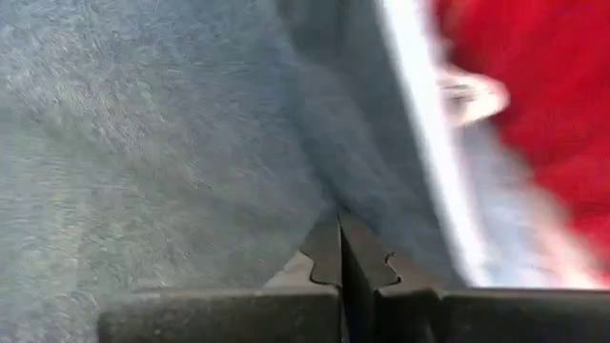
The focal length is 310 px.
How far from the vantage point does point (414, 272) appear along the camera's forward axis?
0.06m

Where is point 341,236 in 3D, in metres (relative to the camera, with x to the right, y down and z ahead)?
(0.009, 0.017, 0.083)

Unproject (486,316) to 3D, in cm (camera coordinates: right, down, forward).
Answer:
(2.0, 1.6, 3.4)

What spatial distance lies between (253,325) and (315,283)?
26 millimetres

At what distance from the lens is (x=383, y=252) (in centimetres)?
7.2

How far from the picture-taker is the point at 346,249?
0.261 feet

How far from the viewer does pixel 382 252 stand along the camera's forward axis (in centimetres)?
7.3

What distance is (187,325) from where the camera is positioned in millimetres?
34

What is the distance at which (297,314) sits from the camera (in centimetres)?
3.3

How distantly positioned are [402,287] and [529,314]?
25 millimetres

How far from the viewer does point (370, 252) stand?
73 mm

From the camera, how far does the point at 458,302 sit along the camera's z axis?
1.35 inches

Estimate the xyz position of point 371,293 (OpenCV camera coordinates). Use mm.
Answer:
(13, 25, 62)

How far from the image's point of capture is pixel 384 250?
0.07 metres
